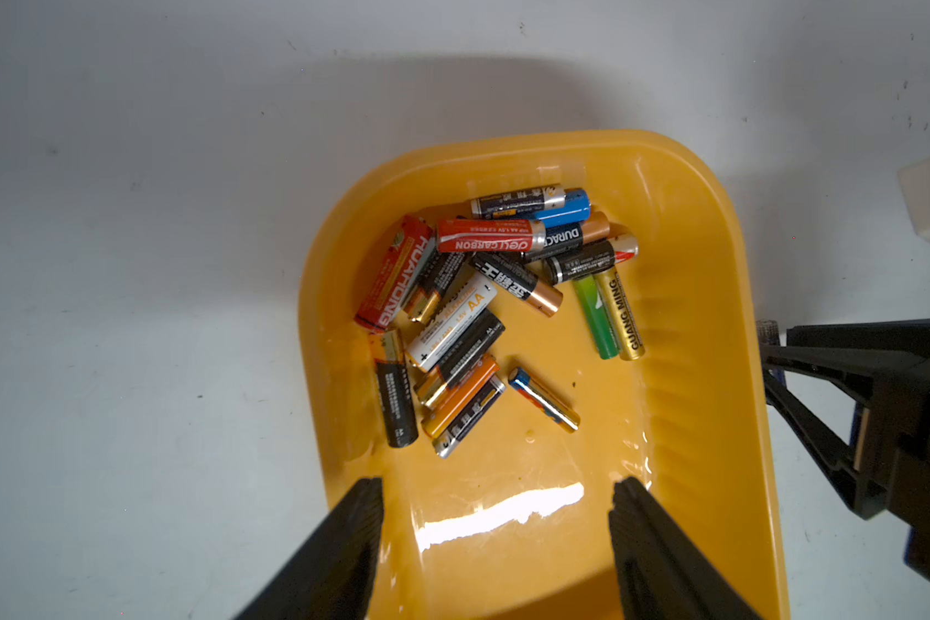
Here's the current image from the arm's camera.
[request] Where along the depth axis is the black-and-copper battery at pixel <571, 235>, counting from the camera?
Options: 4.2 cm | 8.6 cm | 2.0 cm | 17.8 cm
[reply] 17.8 cm
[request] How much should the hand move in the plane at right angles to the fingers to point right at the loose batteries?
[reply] Left: 1.5 cm, up: 0.6 cm.
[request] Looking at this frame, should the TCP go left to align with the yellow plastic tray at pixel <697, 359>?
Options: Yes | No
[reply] No
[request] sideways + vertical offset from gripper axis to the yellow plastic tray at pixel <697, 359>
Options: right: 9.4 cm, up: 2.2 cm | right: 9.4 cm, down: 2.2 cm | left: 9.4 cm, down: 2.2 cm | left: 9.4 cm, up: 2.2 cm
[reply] right: 9.4 cm, down: 2.2 cm
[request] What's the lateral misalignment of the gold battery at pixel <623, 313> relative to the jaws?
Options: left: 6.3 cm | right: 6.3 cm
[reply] right: 6.3 cm
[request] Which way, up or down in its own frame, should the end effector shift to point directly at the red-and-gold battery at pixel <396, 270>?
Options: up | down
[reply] up
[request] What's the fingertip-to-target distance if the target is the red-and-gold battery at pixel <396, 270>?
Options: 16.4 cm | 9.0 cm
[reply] 9.0 cm
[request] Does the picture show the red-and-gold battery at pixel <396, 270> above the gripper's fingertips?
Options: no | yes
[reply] yes
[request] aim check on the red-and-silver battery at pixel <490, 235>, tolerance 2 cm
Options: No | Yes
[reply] No
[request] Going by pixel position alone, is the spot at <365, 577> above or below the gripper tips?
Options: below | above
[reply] below
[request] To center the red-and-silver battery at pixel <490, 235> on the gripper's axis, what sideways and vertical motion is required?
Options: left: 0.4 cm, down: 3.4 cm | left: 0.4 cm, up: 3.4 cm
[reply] left: 0.4 cm, up: 3.4 cm
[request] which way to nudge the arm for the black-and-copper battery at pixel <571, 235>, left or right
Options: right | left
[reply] right
